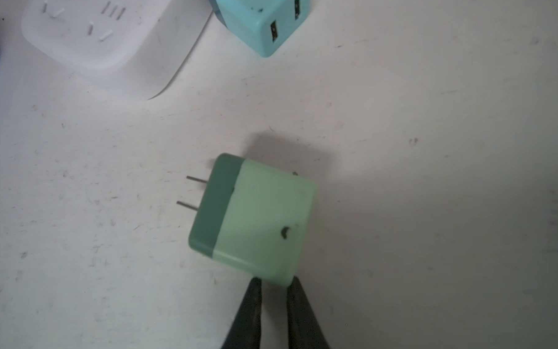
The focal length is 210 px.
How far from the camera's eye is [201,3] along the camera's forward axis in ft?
0.39

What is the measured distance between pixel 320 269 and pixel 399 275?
3.5 cm

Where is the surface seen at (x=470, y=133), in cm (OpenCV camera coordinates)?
(9.0, -1.8, 10.0)

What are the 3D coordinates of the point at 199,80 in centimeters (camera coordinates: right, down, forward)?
(-4.9, -5.4, 12.5)

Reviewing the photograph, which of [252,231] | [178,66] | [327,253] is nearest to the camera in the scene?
[252,231]

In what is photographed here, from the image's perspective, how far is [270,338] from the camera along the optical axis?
99 mm

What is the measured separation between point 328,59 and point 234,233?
9.9 cm

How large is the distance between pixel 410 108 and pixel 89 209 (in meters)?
0.19

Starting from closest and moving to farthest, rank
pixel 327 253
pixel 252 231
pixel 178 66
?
1. pixel 252 231
2. pixel 327 253
3. pixel 178 66

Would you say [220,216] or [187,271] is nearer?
[220,216]

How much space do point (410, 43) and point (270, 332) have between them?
0.505ft

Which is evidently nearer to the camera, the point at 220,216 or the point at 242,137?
the point at 220,216

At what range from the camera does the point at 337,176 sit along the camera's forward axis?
0.344 feet

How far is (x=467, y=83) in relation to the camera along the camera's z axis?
104mm

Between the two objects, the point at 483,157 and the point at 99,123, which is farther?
the point at 99,123

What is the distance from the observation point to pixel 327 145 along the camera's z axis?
10.8 centimetres

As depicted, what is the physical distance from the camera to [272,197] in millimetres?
81

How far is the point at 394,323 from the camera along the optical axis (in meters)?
0.09

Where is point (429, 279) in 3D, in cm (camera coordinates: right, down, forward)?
(6.5, 4.3, 9.4)

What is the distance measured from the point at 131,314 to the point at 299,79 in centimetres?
14.7

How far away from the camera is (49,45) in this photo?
0.11m

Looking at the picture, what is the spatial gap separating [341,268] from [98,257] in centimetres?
13.1

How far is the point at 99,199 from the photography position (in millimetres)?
121
